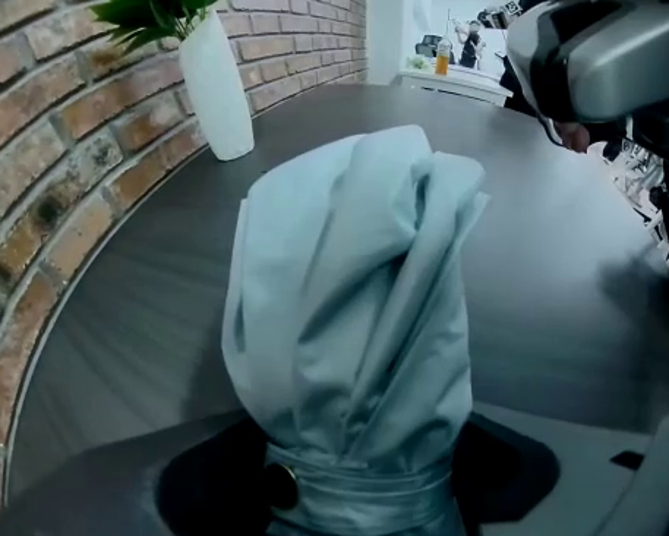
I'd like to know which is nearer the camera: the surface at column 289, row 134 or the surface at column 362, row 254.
The surface at column 362, row 254.
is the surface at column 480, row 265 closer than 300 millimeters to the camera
Yes.
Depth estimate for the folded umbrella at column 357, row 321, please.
61 millimeters.
